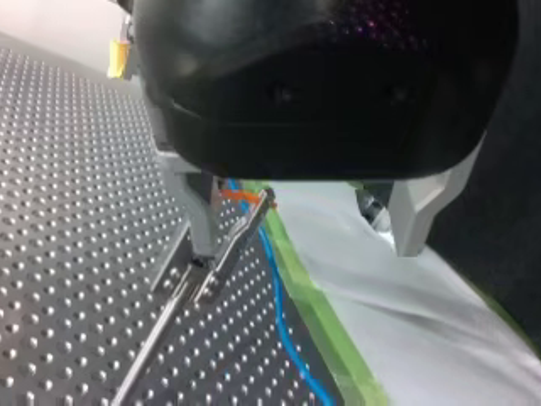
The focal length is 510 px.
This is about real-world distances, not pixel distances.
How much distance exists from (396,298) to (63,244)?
398 millimetres

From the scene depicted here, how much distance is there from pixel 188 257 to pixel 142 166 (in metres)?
0.381

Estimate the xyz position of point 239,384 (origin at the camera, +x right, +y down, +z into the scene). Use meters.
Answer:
(-0.022, 0.127, 0.356)

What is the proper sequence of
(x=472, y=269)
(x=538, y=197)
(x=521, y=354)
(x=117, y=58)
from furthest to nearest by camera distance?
1. (x=472, y=269)
2. (x=538, y=197)
3. (x=521, y=354)
4. (x=117, y=58)

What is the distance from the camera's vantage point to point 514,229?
0.786m

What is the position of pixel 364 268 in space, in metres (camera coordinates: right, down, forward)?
(0.123, 0.086, 0.673)

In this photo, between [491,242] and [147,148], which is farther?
[491,242]

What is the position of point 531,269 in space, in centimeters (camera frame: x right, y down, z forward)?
(38.8, 9.9, 76.5)

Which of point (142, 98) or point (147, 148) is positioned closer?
point (147, 148)

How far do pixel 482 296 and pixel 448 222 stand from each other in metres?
0.128

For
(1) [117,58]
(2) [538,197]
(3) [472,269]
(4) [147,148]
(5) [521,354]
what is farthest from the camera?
(3) [472,269]

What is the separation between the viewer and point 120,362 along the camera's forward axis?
1.051ft

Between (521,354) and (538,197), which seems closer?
(521,354)

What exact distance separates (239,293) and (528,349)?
1.550 ft

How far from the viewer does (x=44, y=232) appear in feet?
1.290

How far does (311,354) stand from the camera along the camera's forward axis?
430 millimetres

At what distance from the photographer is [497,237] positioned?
0.802 meters

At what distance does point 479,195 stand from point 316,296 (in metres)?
0.422

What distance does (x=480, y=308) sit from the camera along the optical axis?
76.0cm

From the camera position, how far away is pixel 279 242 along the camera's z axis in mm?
587

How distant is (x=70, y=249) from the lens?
0.392m

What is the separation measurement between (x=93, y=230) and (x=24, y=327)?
0.130 meters

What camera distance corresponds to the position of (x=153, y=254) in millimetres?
440
